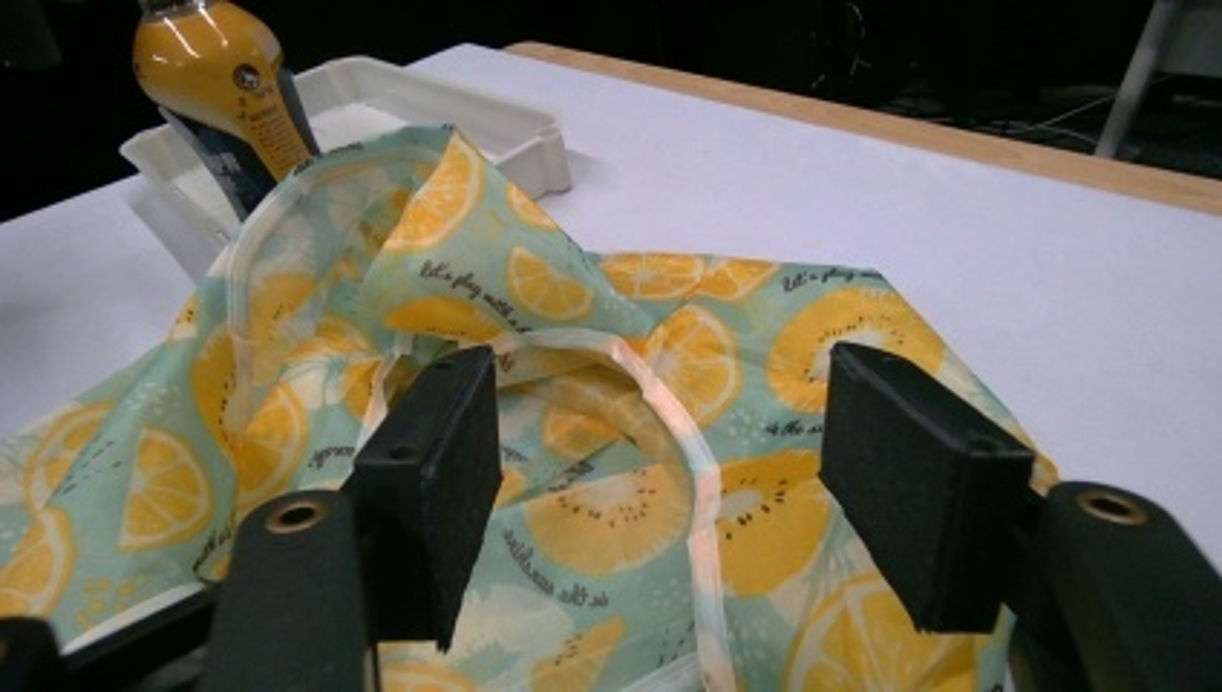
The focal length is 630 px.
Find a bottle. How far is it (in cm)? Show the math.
Location: (223, 87)
Endpoints: (171, 124), (277, 44)
Size in pixels = √((277 − 171)² + (124 − 44)²) = 133 px
Actual size ≈ 6.2 cm
Depth = focal length × actual size / size in pixels = 630 × 6.2 / 133 = 29.4 cm
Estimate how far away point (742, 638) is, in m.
0.130
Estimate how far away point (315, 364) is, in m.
0.208
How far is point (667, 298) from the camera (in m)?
0.210
